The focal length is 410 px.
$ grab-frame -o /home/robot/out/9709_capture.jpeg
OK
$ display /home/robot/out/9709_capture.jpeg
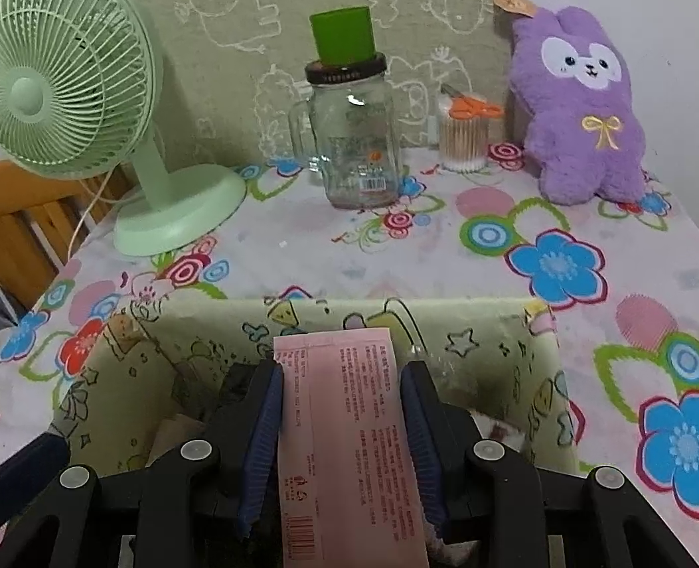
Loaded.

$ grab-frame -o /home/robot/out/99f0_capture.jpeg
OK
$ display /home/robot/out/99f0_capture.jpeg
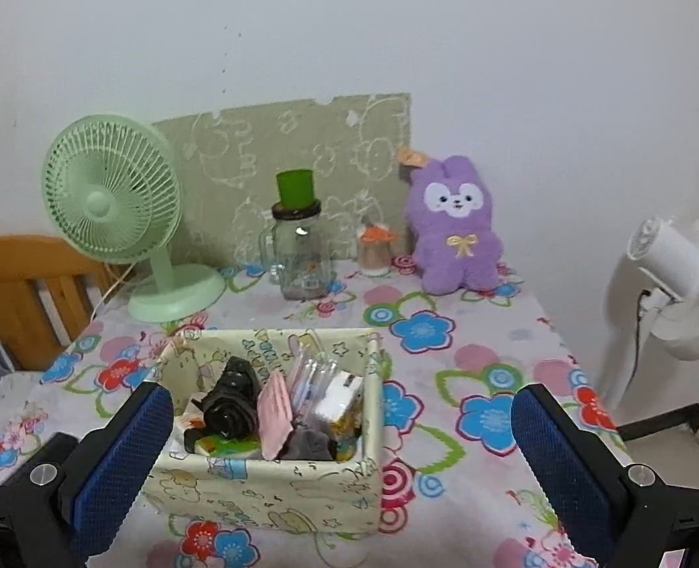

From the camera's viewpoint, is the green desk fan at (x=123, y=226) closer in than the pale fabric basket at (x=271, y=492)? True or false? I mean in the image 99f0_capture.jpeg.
False.
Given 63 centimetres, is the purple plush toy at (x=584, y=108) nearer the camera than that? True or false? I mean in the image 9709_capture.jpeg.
True.
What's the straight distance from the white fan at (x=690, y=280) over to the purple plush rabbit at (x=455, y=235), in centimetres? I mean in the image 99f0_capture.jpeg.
It's about 45.5 centimetres.
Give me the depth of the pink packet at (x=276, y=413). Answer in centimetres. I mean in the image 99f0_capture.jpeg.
The pink packet at (x=276, y=413) sits about 30.1 centimetres away.
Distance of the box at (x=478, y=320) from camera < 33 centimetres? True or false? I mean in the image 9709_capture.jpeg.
True.
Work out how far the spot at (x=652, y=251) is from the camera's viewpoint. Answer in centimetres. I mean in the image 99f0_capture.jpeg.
54.8 centimetres.
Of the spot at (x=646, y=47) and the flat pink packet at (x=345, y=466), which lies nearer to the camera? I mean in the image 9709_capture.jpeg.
The flat pink packet at (x=345, y=466) is nearer.
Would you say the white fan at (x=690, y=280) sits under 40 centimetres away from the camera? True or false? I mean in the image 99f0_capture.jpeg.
False.
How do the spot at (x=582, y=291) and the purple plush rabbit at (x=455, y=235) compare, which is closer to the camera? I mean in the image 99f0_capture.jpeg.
the purple plush rabbit at (x=455, y=235)
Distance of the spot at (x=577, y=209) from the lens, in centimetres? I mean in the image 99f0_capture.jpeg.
Around 68.5 centimetres.
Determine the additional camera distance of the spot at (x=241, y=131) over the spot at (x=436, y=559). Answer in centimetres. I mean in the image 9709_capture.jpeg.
It's 39.0 centimetres deeper.
